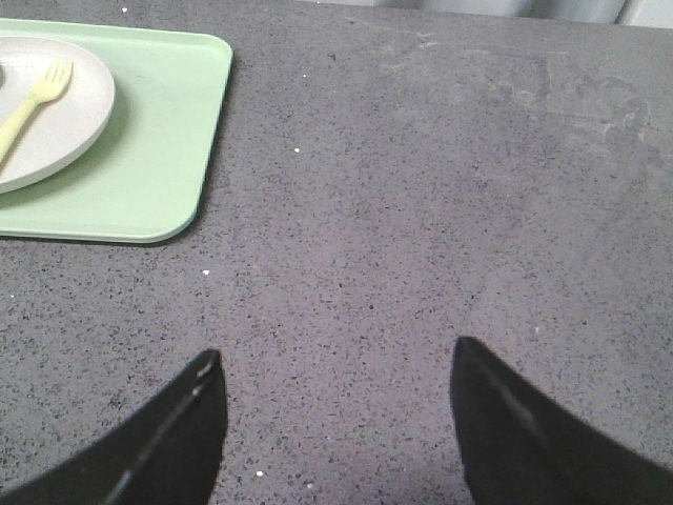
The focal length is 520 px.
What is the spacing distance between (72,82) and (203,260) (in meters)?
0.237

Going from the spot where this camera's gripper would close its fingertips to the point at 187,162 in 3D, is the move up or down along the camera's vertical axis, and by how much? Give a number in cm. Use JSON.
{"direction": "up", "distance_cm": 9.6}

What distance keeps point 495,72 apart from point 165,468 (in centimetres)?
55.2

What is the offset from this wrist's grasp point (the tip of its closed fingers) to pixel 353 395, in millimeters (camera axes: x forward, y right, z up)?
(198, 9, -62)

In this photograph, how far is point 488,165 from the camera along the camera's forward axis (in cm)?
45.4

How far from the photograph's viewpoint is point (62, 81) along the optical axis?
18.52 inches

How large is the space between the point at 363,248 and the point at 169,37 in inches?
12.42

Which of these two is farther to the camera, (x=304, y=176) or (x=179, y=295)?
(x=304, y=176)

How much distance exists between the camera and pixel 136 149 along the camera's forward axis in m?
0.431

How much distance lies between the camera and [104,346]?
32.3 cm

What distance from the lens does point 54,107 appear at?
457 mm

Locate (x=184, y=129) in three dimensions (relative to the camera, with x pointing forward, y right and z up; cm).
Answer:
(45.0, -12.9, 9.6)

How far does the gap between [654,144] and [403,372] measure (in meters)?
0.350

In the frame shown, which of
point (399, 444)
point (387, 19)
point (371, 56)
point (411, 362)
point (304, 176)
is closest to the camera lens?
point (399, 444)

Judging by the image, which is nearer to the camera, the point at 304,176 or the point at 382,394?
the point at 382,394

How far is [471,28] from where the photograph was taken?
59.9cm

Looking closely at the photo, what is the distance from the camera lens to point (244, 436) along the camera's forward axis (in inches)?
11.63

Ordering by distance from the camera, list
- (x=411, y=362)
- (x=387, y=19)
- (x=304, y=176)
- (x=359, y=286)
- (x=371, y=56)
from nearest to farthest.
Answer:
(x=411, y=362) → (x=359, y=286) → (x=304, y=176) → (x=371, y=56) → (x=387, y=19)

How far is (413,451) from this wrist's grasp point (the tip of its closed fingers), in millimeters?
206

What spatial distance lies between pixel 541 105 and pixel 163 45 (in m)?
0.382

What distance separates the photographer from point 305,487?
0.921ft

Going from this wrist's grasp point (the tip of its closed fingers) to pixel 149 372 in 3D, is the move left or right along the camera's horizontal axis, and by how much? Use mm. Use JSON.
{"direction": "left", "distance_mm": 114}

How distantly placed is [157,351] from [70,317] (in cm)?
6.3

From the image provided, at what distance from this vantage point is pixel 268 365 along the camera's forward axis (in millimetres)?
322

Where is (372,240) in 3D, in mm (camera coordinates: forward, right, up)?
(391, 30, 0)

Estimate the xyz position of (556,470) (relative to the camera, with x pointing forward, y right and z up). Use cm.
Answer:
(6.6, 2.8, -2.9)
